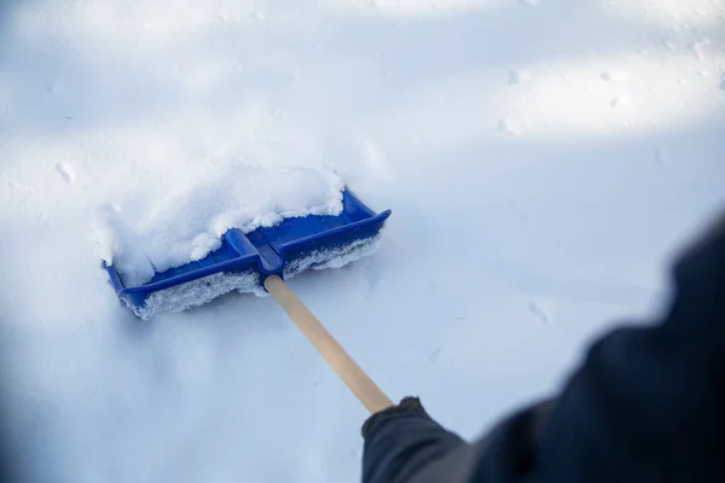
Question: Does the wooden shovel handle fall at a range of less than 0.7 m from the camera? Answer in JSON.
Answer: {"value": false}

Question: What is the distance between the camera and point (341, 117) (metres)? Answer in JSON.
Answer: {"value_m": 1.61}

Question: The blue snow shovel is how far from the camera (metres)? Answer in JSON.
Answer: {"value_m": 1.26}

